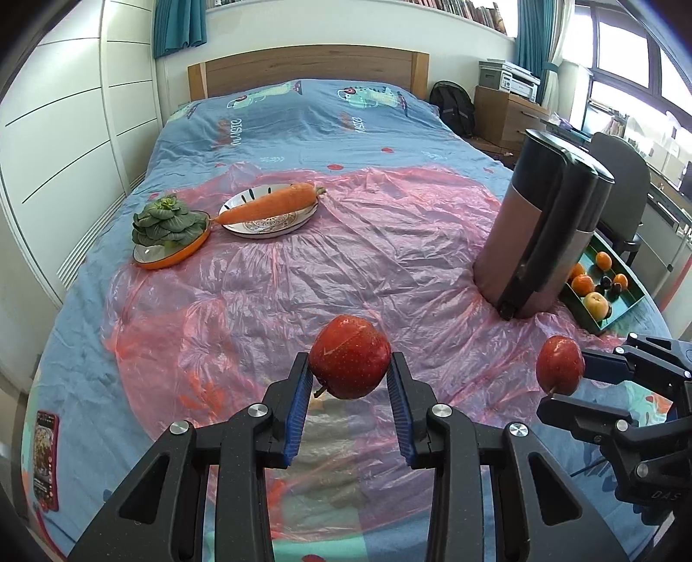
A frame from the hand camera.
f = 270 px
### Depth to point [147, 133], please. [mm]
1050

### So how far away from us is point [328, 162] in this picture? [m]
0.669

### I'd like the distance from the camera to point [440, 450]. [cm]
6.5

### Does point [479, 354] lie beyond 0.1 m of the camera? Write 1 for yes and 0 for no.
1

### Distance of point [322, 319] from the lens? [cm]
30.9

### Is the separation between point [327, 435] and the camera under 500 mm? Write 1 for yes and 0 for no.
1

